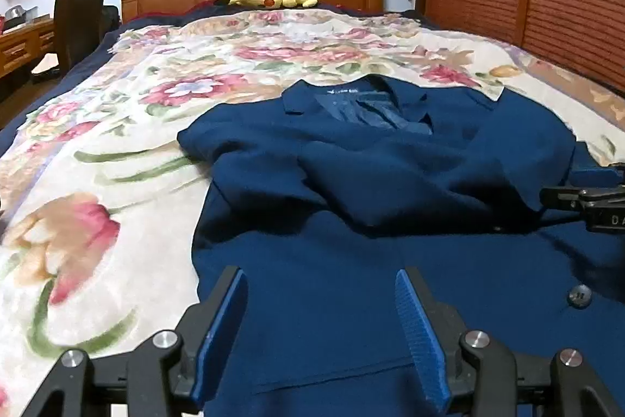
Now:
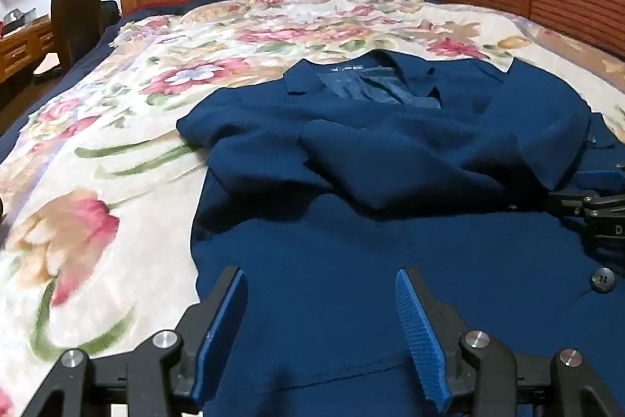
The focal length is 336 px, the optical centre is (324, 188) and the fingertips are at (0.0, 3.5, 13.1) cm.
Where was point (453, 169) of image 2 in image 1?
[442, 191]
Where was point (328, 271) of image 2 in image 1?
[324, 281]
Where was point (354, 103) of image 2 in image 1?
[349, 126]
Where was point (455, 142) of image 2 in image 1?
[444, 165]
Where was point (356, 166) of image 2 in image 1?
[351, 186]
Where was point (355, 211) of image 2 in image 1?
[350, 227]
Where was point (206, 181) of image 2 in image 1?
[209, 194]
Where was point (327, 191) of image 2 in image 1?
[324, 208]
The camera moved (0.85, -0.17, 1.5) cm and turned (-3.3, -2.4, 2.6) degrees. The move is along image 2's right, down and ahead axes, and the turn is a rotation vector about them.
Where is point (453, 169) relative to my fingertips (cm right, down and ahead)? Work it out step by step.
In image 1: (442, 191)
Lens distortion: small
Without the rotation = (442, 191) rotated by (3.3, 2.4, -2.6) degrees = (458, 166)
Parallax in x = 458 - 453 = 5 px, too small to triangulate
Estimated depth ~ 20.5 cm
Right of the camera ~ 8.3 cm
Down from the camera ~ -1.2 cm
From the fingertips = (right, down, depth) - fingertips = (8.3, -1.2, 20.5) - (0.0, 3.5, 13.1) = (8.3, -4.7, 7.4) cm
Between the fingers? no
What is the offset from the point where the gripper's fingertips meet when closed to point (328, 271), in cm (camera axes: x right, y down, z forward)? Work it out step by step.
In image 1: (324, 281)
Lens distortion: small
Without the rotation = (324, 281) rotated by (3.3, 2.4, -2.6) degrees = (342, 260)
Parallax in x = 342 - 328 = 14 px
Pixels from centre = 342 - 324 = 18 px
Depth = (focal length * move right - pixels from centre * move ahead) / parallax = (336 * 0.85 - 18 * 1.5) / 14 = (285.6 - 27) / 14 = 258.6 / 14 = 18.5 cm
Right of the camera = (x - centre x) * depth / focal length = (328 - 324) * 18.5 / 336 = 0.2 cm
Down from the camera = (y - centre y) * depth / focal length = (271 - 188) * 18.5 / 336 = 4.6 cm
From the fingertips = (right, down, depth) - fingertips = (0.2, 4.6, 18.5) - (0.0, 3.5, 13.1) = (0.2, 1.1, 5.4) cm
Between the fingers? no
